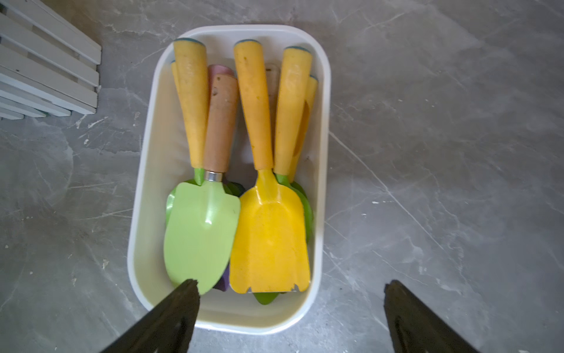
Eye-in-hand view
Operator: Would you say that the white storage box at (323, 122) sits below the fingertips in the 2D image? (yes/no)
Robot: no
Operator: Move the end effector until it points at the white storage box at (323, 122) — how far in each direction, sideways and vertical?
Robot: right 3.2 centimeters, then up 5.0 centimeters
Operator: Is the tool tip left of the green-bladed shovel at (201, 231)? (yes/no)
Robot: no
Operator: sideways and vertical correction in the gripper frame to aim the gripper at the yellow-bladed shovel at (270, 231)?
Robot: left 1.5 centimeters, then down 3.5 centimeters
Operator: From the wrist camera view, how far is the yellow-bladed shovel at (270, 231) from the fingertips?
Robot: roughly 8.8 centimeters
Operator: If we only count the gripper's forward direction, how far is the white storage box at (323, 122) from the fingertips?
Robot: roughly 11.1 centimeters
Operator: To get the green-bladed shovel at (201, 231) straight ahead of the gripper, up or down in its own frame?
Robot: down
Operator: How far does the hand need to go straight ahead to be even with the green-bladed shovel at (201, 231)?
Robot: roughly 8.5 centimeters
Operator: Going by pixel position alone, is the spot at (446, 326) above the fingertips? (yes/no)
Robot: no
